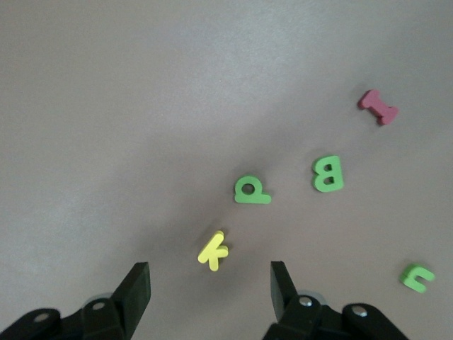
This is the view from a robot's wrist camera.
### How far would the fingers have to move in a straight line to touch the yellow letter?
85 millimeters

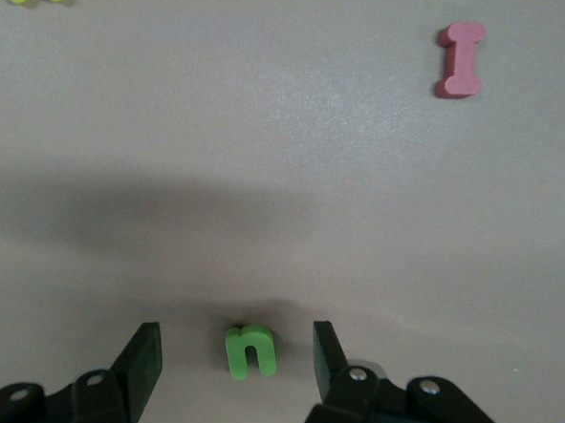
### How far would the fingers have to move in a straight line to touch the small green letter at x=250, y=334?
15 millimeters

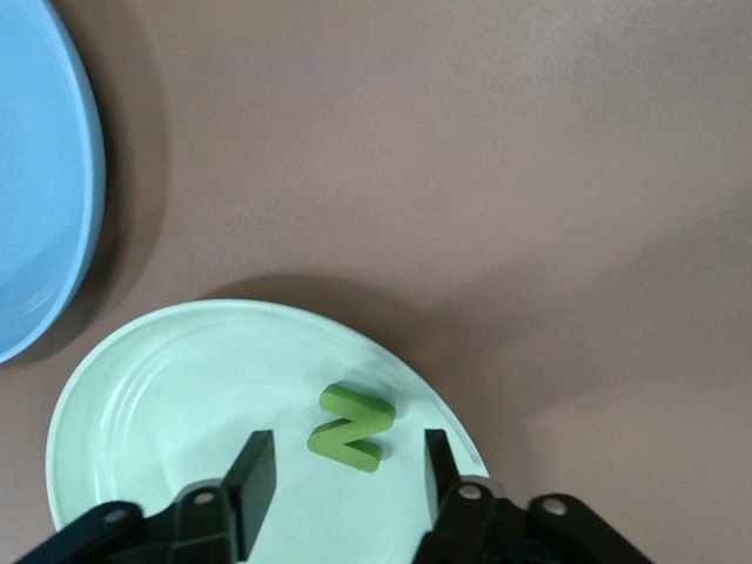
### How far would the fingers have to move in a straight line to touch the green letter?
26 millimeters

